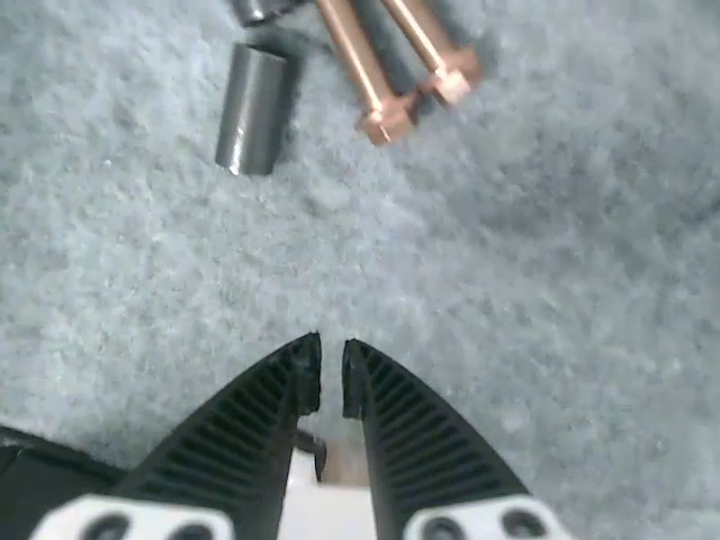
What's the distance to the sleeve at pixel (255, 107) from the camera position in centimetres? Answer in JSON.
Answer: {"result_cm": 14}
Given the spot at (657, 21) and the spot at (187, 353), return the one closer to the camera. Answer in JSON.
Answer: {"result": "spot at (657, 21)"}
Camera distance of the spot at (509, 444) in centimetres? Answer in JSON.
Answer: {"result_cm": 21}
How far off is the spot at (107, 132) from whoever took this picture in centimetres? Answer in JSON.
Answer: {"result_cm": 16}
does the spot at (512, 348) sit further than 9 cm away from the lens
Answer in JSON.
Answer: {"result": true}
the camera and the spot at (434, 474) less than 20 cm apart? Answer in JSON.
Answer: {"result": true}
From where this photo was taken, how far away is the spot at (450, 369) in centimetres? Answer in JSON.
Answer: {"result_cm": 19}
